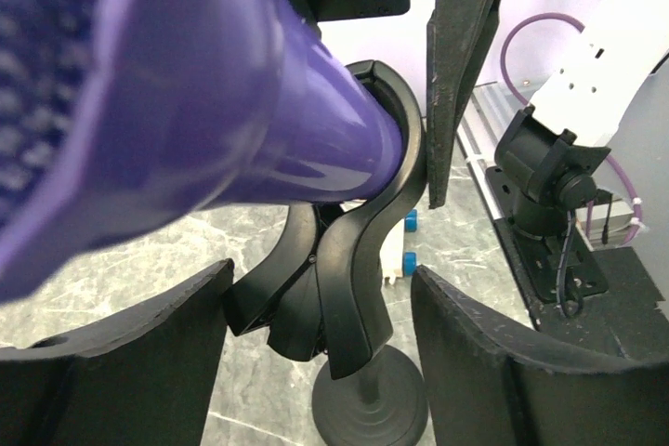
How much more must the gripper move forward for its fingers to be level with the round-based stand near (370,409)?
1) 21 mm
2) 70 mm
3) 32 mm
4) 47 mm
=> 1
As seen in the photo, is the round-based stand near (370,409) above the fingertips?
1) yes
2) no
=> 2
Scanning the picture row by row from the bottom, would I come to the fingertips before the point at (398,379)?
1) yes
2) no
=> 2
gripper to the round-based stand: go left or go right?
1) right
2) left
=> 1
